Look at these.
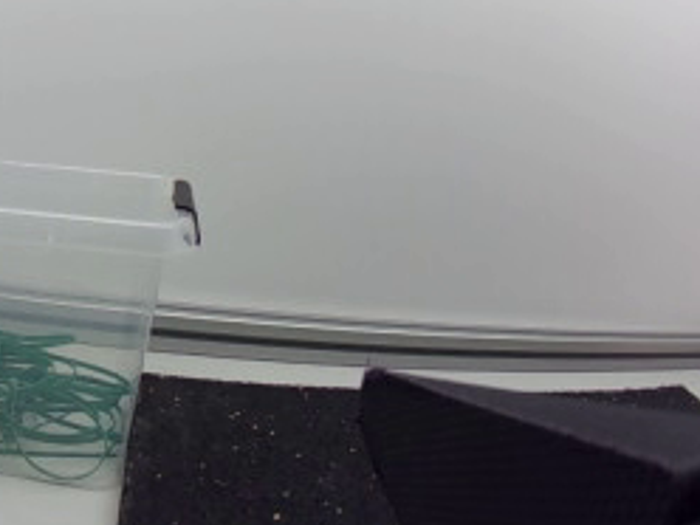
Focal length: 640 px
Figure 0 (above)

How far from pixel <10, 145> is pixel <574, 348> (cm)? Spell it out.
Sixty-six centimetres.

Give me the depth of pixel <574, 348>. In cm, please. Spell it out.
Seventy-three centimetres.

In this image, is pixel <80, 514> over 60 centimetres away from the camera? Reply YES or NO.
NO.

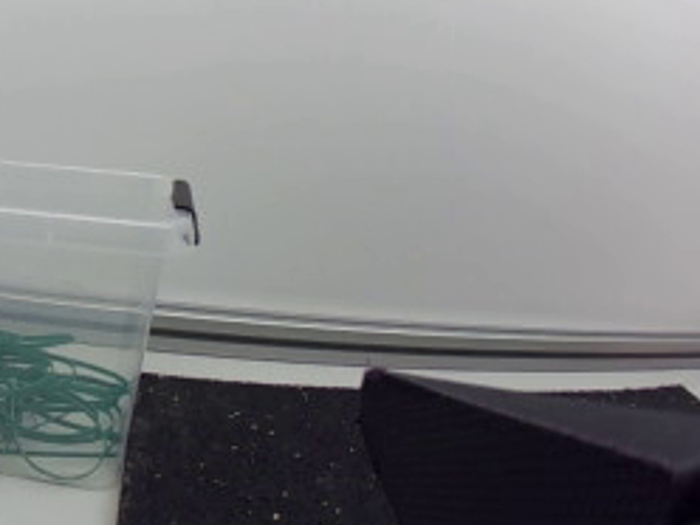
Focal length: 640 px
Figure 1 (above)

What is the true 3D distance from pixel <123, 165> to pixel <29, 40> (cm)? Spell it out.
Fifteen centimetres.

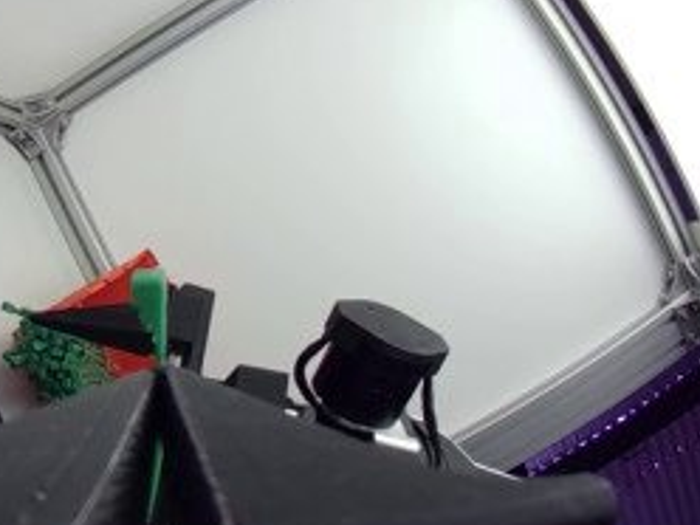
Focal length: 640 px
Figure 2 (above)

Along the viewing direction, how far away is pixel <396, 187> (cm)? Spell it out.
Eighty-eight centimetres.

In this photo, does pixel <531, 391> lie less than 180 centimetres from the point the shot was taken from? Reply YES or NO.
YES.

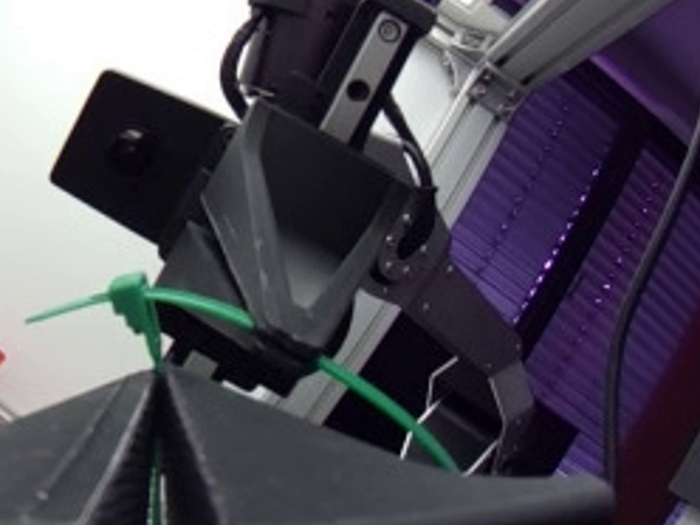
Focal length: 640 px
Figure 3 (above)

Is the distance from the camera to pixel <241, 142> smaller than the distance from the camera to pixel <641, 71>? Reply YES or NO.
YES.

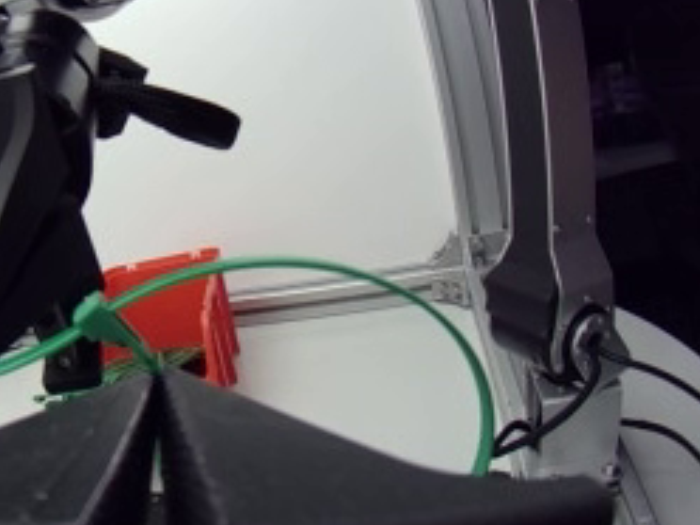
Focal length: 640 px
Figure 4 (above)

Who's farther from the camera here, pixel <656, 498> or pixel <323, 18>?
Pixel <323, 18>.

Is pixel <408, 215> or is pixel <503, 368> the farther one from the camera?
Pixel <408, 215>.

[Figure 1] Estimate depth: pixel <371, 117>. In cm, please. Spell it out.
Sixty-three centimetres.

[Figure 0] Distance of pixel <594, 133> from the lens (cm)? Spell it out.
Seventy-one centimetres.

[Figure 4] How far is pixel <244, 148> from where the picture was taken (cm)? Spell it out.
Seventy-eight centimetres.

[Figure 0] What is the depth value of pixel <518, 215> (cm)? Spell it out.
Seventy-one centimetres.

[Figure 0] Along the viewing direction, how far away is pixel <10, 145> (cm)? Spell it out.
Fifty-four centimetres.

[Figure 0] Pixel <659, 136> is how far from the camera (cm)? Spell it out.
Seventy-four centimetres.

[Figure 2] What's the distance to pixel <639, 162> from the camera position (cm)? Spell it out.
Eighty-four centimetres.

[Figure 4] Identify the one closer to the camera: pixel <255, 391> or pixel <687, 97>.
Pixel <255, 391>.

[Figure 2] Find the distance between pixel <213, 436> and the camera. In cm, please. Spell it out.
Seven centimetres.

